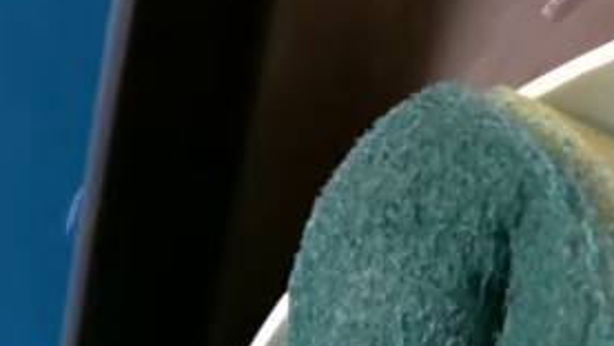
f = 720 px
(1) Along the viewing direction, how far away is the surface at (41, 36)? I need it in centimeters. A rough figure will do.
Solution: 14 cm
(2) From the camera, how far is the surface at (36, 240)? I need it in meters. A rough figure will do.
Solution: 0.14 m
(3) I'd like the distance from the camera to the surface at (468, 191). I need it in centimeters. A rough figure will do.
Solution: 8 cm
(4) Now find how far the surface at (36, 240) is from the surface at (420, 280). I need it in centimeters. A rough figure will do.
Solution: 8 cm
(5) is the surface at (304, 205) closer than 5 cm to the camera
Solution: No
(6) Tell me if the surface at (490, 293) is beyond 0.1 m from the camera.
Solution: No
